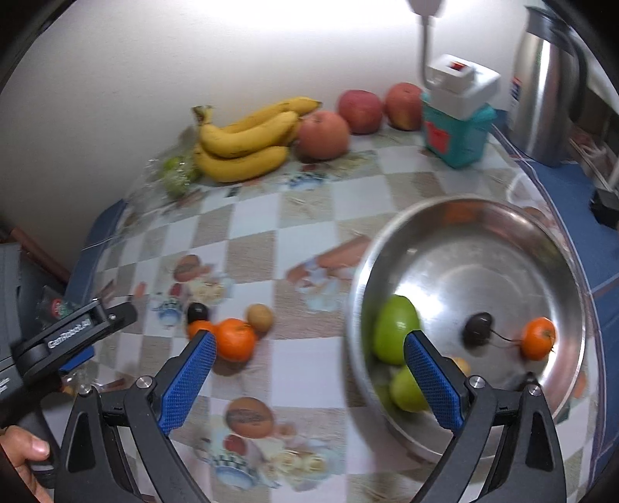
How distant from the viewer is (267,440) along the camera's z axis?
0.16 m

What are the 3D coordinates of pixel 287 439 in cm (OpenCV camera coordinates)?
(-1.8, 14.6, 16.1)

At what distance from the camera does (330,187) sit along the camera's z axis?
27.7 cm

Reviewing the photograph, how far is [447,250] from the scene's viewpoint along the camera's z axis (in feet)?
0.66

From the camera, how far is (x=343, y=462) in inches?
5.52

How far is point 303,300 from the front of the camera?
220 mm

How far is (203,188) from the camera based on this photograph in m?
0.37

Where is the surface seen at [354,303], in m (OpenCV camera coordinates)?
(0.034, 0.028, 0.173)

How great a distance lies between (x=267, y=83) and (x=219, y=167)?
17.9cm

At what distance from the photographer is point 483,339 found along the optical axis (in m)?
0.14

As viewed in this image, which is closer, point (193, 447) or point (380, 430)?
point (380, 430)

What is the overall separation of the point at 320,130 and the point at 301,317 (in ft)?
0.74

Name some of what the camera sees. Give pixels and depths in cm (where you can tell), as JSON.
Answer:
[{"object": "dark plum", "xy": [197, 312], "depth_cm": 22.4}, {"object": "steel kettle", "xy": [549, 85]}, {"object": "small brown fruit", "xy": [260, 316], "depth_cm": 20.1}, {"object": "dark cherry", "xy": [478, 328], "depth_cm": 14.4}, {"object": "steel bowl", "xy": [557, 247]}, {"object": "teal box", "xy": [457, 132], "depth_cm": 19.9}]

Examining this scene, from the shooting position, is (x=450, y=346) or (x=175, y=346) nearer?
(x=450, y=346)

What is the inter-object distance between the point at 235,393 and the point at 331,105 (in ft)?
1.47

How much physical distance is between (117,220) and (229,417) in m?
0.56

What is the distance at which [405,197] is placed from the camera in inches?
9.53

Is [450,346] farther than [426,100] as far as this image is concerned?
No
